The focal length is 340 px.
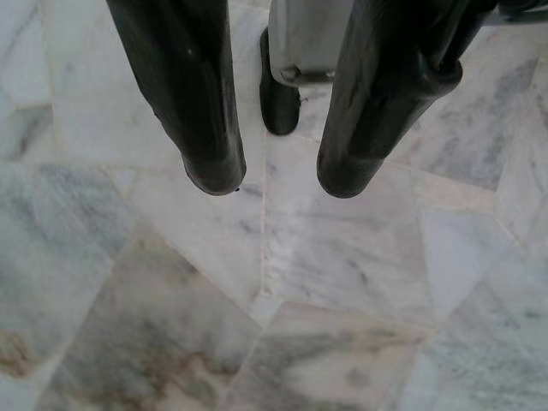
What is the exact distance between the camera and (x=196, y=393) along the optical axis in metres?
0.685

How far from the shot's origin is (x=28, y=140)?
59.6 centimetres

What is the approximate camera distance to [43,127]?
0.596 metres

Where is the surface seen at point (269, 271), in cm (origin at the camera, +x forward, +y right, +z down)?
(67.2, -1.5, 13.1)

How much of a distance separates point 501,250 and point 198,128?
0.837 meters

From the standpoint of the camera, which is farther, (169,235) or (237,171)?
(169,235)

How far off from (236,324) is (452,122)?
0.594 m

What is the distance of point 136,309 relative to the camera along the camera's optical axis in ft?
2.136

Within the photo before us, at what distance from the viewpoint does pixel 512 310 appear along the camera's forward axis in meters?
0.753

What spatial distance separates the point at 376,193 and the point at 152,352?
0.545 meters

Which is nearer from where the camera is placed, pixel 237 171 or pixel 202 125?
pixel 202 125

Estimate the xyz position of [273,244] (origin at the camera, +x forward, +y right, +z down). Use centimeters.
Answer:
(66.7, -0.7, 7.7)

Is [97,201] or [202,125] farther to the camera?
[97,201]

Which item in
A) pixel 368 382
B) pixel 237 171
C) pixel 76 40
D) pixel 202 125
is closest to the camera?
pixel 202 125

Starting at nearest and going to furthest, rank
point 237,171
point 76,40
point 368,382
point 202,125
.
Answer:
1. point 202,125
2. point 237,171
3. point 76,40
4. point 368,382

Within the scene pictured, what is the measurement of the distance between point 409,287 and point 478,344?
22.7cm

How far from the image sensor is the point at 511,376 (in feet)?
2.558

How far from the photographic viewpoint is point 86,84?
1.954 ft

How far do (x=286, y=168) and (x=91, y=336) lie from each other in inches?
19.75

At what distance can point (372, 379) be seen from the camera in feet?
2.390

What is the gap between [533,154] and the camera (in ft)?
2.308

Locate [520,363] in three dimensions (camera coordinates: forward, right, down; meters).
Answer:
(0.778, 0.565, 0.367)

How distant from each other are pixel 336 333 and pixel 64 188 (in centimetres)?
60.3
